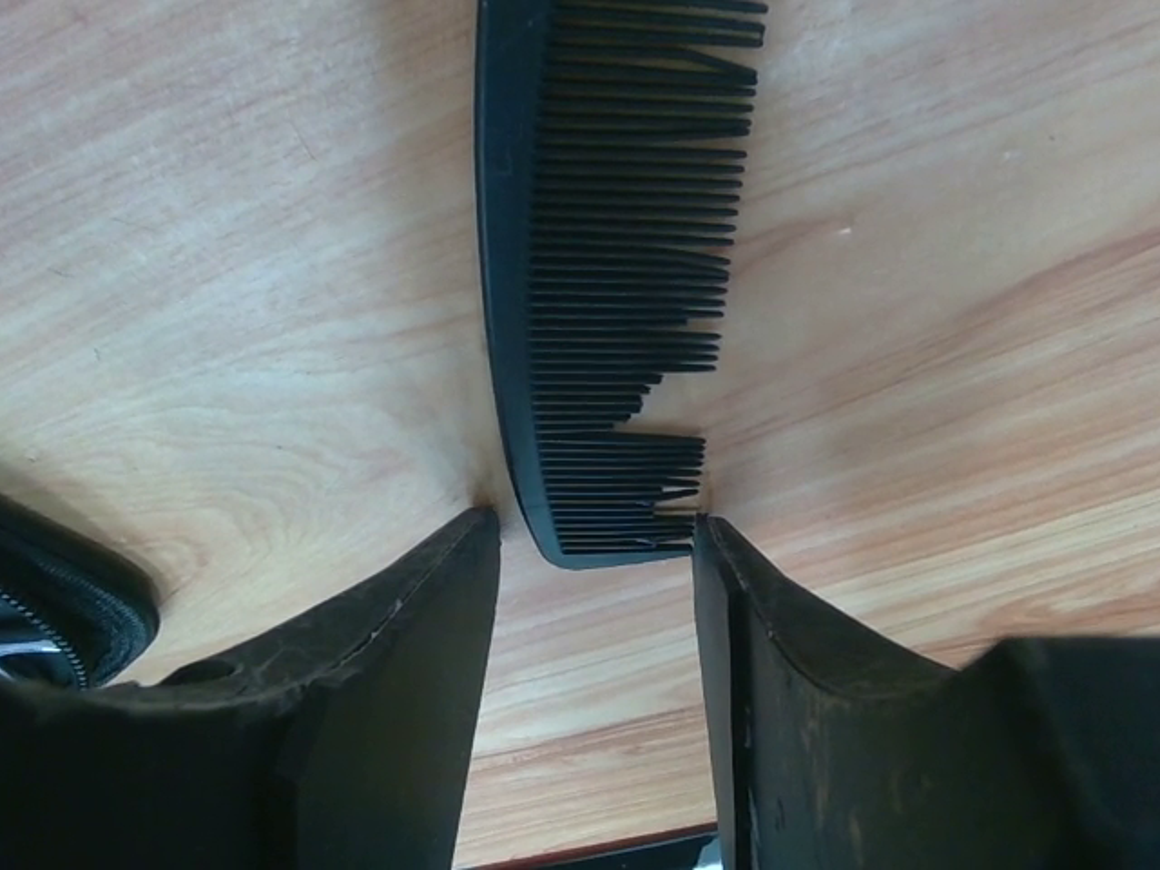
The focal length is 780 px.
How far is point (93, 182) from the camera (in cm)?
10.4
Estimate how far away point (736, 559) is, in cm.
11.4
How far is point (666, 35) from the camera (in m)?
0.09
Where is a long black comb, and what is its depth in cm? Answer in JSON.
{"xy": [611, 104], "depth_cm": 9.8}
